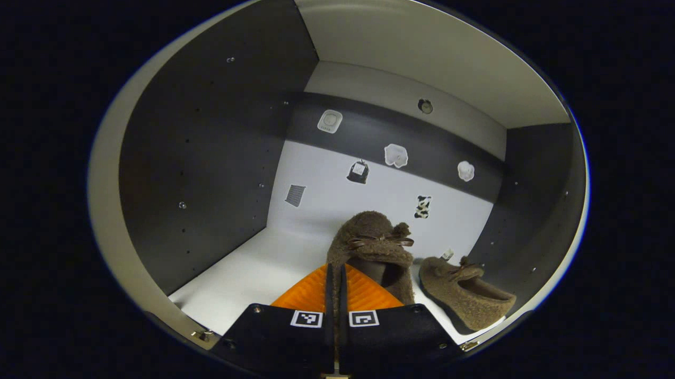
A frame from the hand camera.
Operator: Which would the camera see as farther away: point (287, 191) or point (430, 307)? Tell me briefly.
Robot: point (287, 191)
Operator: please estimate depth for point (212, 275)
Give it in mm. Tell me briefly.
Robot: It's about 143mm away.
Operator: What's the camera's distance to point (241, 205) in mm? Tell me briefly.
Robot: 216mm, roughly.
